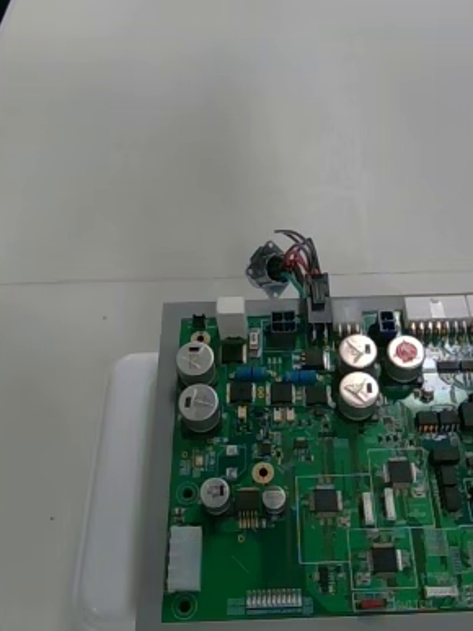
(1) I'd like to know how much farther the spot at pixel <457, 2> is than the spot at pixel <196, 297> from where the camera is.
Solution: The gap is 0.227 m.
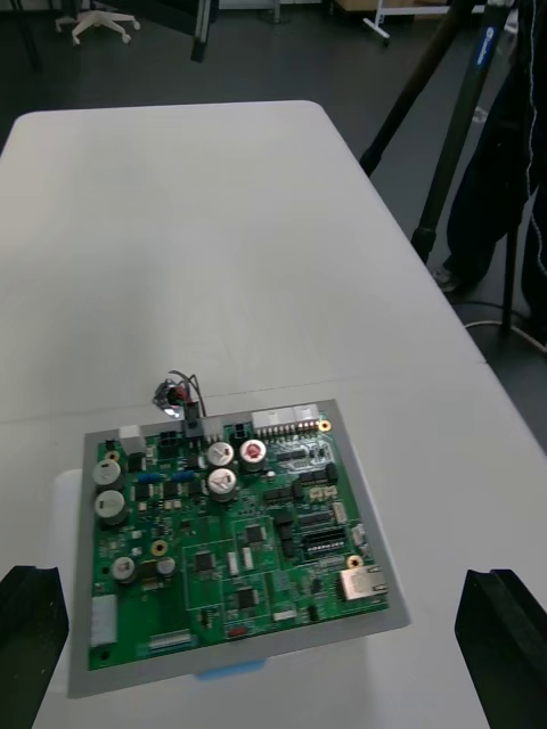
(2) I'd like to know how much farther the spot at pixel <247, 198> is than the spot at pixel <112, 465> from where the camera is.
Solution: The gap is 0.527 m.
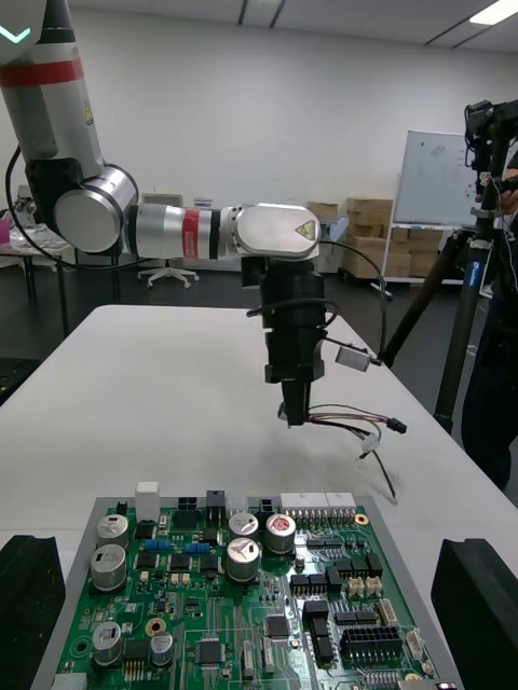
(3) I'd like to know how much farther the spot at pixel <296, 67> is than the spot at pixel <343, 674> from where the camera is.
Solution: The gap is 4.711 m.
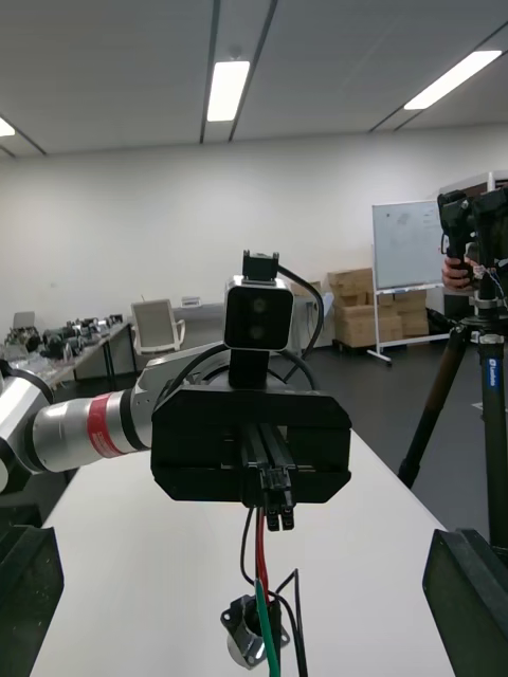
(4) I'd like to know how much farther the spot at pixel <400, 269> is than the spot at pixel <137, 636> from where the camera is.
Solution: The gap is 4.148 m.
